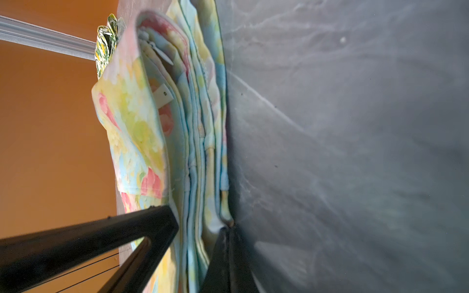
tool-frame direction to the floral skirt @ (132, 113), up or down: Up
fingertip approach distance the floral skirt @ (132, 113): 1.7 inches
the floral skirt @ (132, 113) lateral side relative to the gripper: Left
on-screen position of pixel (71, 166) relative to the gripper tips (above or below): Above
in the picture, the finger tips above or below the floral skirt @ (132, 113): Below
